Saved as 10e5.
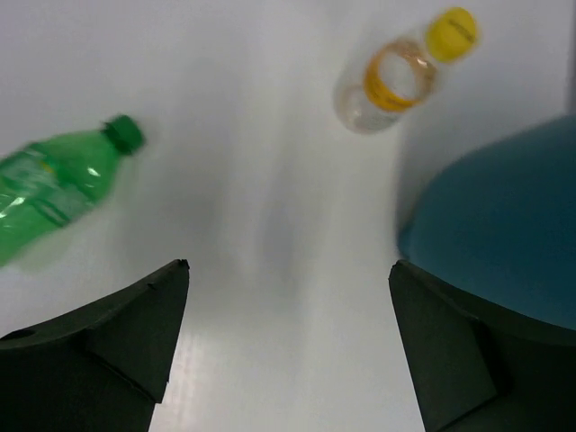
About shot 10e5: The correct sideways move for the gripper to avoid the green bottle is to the right.
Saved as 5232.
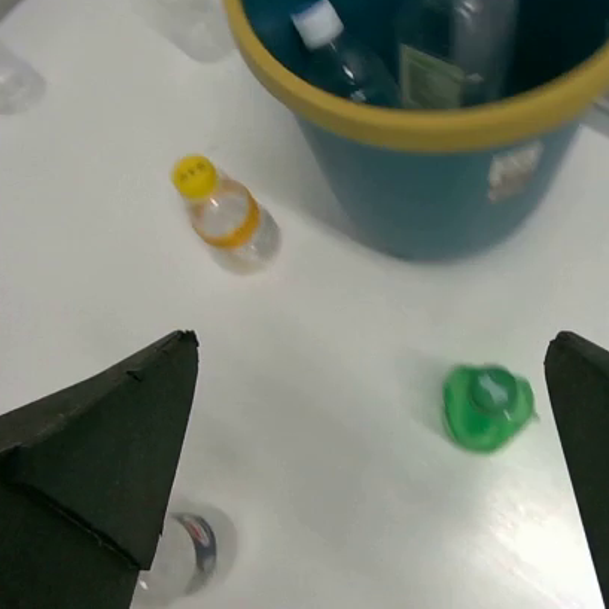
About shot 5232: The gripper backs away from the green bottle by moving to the left.
